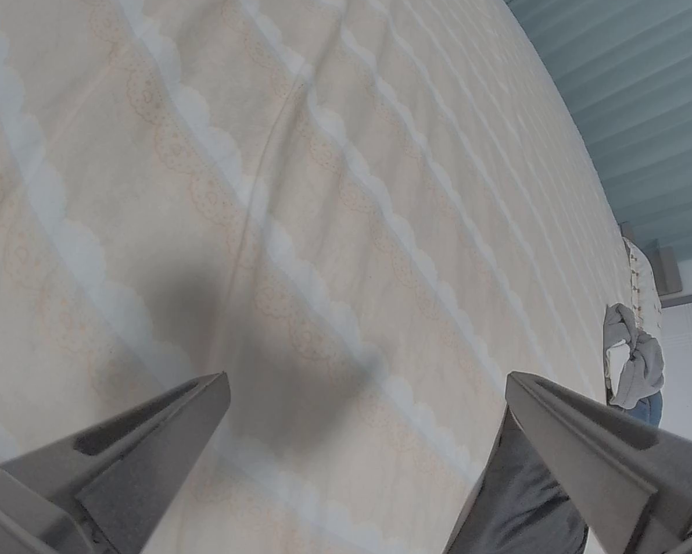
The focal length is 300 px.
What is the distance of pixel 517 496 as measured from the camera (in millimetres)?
202

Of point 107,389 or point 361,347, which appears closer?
point 107,389

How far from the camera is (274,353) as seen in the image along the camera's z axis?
133 millimetres

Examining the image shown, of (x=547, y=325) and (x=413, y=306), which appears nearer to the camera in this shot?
(x=413, y=306)

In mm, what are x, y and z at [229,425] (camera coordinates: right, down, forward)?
(-48, 62, 116)

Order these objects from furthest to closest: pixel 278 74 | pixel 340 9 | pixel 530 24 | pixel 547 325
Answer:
pixel 530 24 > pixel 547 325 > pixel 340 9 > pixel 278 74

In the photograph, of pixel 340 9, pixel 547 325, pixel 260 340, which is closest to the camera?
pixel 260 340

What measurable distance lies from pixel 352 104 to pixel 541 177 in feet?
1.21

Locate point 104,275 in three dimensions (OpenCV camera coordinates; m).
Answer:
(-0.091, 0.002, 0.097)

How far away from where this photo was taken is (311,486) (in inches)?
5.10

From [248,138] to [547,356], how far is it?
1.187 feet

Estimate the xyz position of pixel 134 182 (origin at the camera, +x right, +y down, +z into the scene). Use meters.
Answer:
(-0.088, -0.036, 0.106)

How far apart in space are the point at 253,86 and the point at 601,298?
2.456ft

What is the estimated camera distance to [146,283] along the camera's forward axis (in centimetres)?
10.6

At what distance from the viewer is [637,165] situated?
101.2cm

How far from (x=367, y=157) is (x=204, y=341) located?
142 mm

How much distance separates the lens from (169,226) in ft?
0.37

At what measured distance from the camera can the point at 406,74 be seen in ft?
0.74

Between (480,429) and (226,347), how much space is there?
19.8 cm

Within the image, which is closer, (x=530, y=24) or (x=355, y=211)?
(x=355, y=211)

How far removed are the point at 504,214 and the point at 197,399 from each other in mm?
310

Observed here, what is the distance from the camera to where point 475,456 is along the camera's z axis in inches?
7.99

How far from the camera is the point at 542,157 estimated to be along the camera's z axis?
428mm
